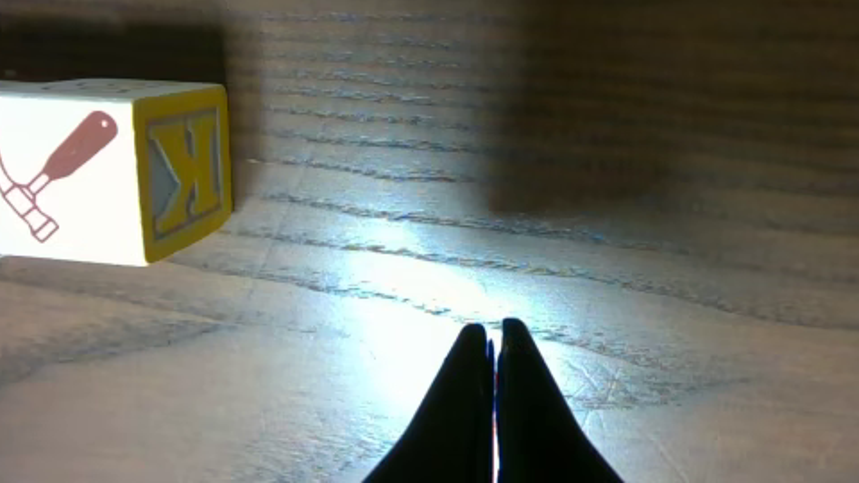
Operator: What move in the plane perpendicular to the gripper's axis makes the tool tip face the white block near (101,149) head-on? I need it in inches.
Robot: left by 2.5 inches, up by 1.3 inches
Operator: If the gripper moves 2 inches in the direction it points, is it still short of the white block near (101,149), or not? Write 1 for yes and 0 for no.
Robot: 0
